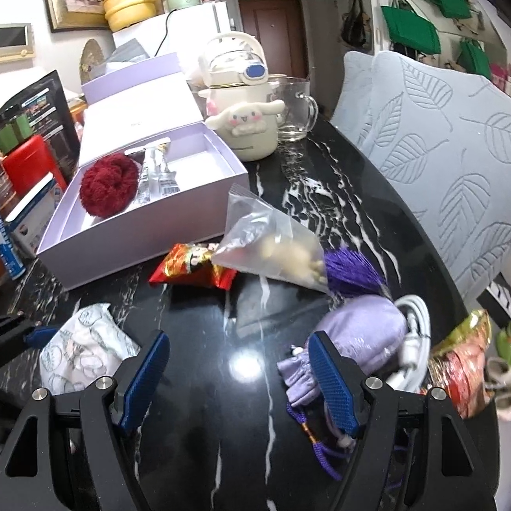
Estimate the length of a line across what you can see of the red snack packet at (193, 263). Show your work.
True span ≈ 3.1 cm
Endpoints: (192, 285), (195, 244)
Span in pixels = √((195 − 192)² + (285 − 244)²) = 41 px
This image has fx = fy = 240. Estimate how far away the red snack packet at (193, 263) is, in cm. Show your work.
Depth = focal length × true span / span in pixels = 240 × 3.1 / 41 = 18.1 cm
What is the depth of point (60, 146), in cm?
35.4
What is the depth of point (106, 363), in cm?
12.9
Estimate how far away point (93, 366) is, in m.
0.126
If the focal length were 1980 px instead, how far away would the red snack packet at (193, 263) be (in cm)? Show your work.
Depth = focal length × true span / span in pixels = 1980 × 3.1 / 41 = 149.7 cm
